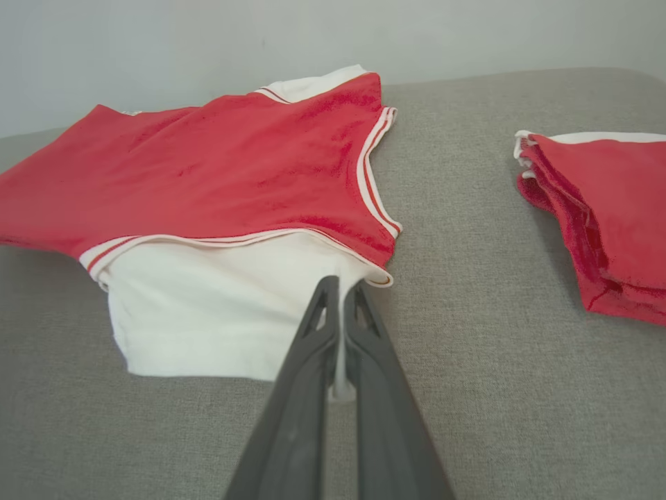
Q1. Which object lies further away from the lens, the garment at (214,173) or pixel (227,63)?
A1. Pixel (227,63) sits farther back.

